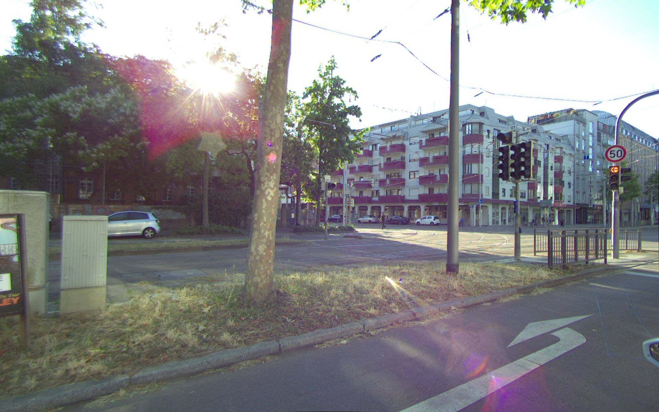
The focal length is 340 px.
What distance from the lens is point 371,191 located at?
65.6 meters

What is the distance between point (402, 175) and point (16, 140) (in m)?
48.2

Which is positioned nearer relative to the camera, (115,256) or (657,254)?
(115,256)

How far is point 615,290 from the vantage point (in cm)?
650

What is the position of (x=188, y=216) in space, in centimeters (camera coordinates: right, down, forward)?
(-1107, 62, 2615)

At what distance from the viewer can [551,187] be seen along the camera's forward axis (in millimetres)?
64986

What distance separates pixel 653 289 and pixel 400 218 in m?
48.8

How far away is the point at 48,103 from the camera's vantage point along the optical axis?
19.3 meters

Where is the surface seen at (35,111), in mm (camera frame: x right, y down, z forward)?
(-16606, -5198, 18894)

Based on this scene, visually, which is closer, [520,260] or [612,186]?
[520,260]

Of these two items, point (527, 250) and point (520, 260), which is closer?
point (520, 260)

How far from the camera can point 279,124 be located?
4701 mm

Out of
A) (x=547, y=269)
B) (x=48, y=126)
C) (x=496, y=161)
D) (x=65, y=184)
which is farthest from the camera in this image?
(x=65, y=184)

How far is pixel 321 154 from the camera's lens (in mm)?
27940

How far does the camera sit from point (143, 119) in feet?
65.1

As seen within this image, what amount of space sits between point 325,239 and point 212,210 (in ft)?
41.8

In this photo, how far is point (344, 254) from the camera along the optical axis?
12184 mm

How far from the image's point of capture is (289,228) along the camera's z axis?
28.4 metres

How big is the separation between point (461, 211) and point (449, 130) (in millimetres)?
50518

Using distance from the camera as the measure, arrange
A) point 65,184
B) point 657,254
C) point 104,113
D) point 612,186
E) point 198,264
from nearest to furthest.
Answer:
point 198,264
point 657,254
point 104,113
point 65,184
point 612,186

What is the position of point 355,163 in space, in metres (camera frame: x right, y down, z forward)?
(4.47, -8.19, 63.50)

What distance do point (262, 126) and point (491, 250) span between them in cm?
1238

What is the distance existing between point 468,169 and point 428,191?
6728 millimetres
